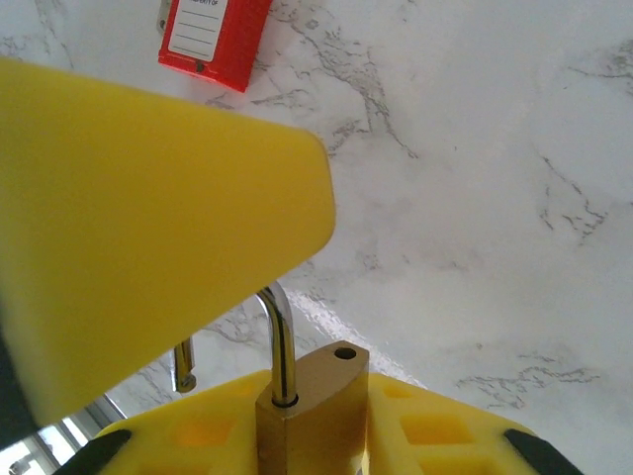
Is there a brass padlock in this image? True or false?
True
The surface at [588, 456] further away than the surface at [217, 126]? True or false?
True
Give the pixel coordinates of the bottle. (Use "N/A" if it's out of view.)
N/A
